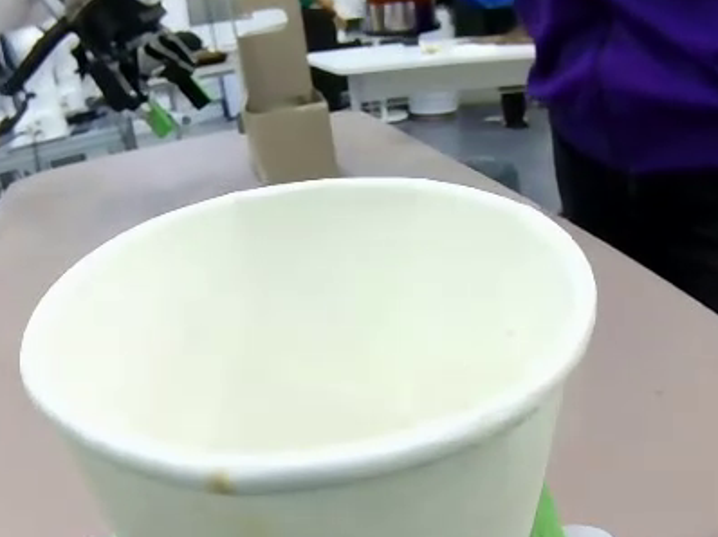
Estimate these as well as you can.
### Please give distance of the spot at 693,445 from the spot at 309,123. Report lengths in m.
0.518 meters.

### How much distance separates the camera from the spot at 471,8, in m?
4.799 meters.

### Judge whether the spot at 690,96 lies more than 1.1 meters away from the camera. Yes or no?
No.

